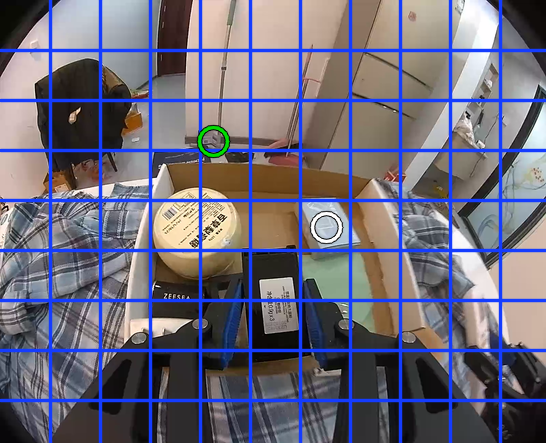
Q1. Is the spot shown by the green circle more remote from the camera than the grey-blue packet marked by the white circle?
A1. yes

